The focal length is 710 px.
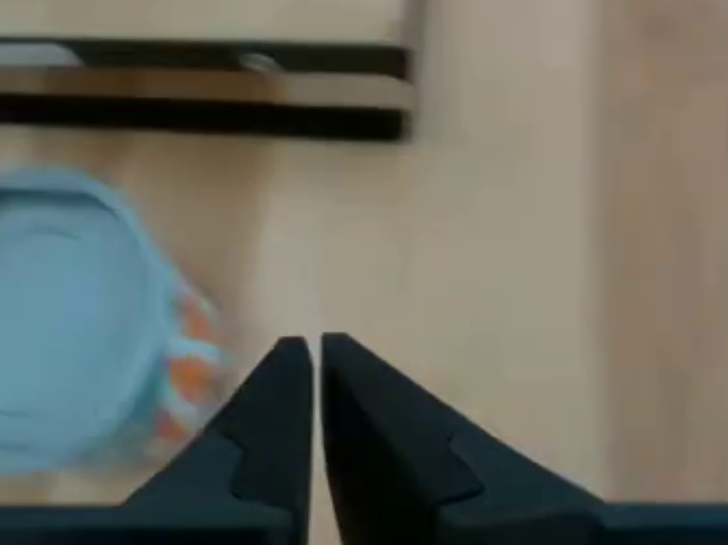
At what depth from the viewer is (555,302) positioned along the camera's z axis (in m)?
0.198

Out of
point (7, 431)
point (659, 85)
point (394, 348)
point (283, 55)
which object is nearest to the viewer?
point (7, 431)

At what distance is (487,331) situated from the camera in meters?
0.195

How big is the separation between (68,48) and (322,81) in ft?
0.240

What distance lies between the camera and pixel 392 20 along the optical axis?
0.169 meters

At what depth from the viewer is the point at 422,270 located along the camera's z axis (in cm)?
20.0

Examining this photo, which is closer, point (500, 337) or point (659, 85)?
point (500, 337)

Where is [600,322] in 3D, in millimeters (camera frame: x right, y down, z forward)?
(60, 13, 196)

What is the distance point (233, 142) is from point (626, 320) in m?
0.119

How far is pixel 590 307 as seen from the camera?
19.8 centimetres

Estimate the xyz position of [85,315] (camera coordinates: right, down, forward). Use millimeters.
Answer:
(-58, 9, 139)

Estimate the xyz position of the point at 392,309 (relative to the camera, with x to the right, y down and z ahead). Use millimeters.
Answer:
(7, 10, 197)

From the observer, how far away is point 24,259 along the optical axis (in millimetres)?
143

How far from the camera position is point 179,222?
7.96 inches

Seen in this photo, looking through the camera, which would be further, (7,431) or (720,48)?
(720,48)

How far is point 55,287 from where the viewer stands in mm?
141

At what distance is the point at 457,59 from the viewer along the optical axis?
8.57 inches

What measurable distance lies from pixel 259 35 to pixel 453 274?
8.2 cm

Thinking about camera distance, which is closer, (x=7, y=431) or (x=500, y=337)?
(x=7, y=431)

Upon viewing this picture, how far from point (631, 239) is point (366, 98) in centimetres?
8.1

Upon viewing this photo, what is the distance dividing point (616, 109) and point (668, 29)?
31 millimetres

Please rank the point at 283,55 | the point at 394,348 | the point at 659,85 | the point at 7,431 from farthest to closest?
1. the point at 659,85
2. the point at 394,348
3. the point at 283,55
4. the point at 7,431

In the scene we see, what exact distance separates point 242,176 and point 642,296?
0.372ft
